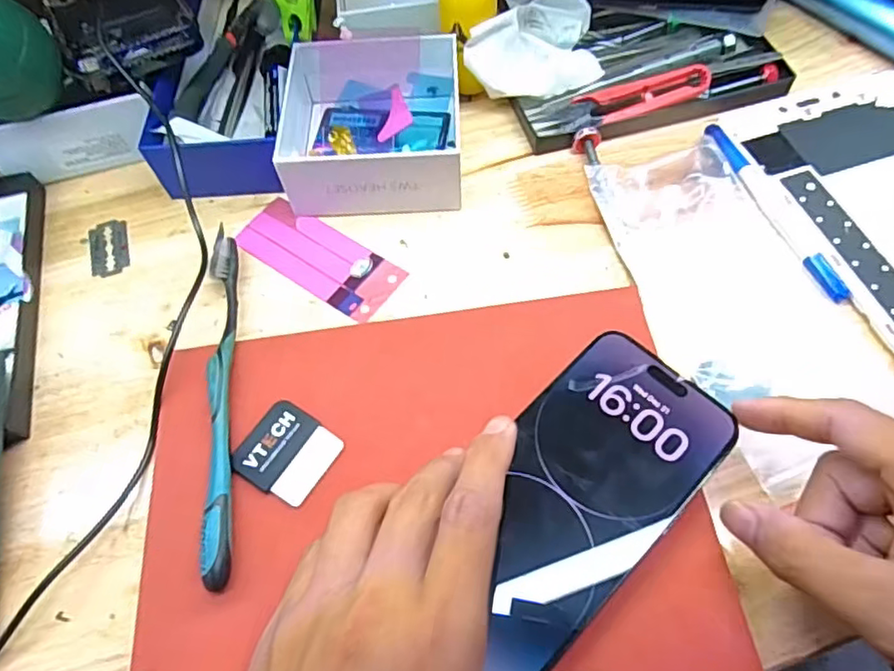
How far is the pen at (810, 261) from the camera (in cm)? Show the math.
Edge pixels: (711, 124), (845, 302)
Actual size across the view: about 12.5 cm
Size in pixels = sqrt((845 - 711)^2 + (302 - 124)^2) = 223 px
Focal length: about 600 px
Depth = focal length * actual size / size in pixels = 600 * 12.5 / 223 = 33.6 cm
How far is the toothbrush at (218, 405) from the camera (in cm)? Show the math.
Edge pixels: (227, 236), (213, 593)
Actual size across the view: about 17.6 cm
Size in pixels = sqrt((227 - 213)^2 + (593 - 236)^2) = 357 px
Depth = focal length * actual size / size in pixels = 600 * 17.6 / 357 = 29.6 cm
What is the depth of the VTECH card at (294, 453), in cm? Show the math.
Edge pixels: (313, 417), (258, 489)
Actual size across the view: about 4.3 cm
Size in pixels = sqrt((313 - 258)^2 + (489 - 417)^2) = 91 px
Depth = focal length * actual size / size in pixels = 600 * 4.3 / 91 = 28.4 cm
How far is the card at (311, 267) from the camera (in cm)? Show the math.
Edge pixels: (252, 219), (387, 300)
Actual size across the view: about 9.1 cm
Size in pixels = sqrt((387 - 252)^2 + (300 - 219)^2) = 157 px
Depth = focal length * actual size / size in pixels = 600 * 9.1 / 157 = 34.8 cm
